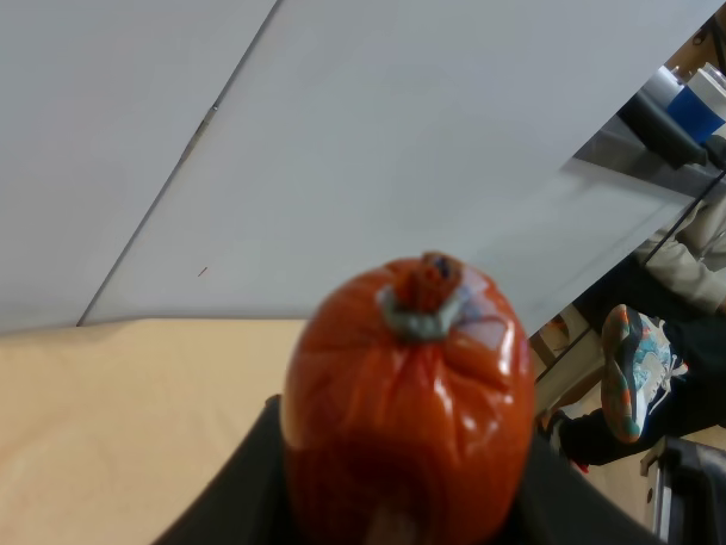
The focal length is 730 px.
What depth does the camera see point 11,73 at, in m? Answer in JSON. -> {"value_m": 0.381}
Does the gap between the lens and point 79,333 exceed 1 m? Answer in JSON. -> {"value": false}
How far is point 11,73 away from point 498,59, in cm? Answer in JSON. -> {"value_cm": 35.4}
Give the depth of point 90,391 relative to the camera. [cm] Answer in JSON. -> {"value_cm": 52.8}
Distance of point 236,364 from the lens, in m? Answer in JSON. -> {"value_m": 0.634}
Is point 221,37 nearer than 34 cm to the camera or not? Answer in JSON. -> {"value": false}
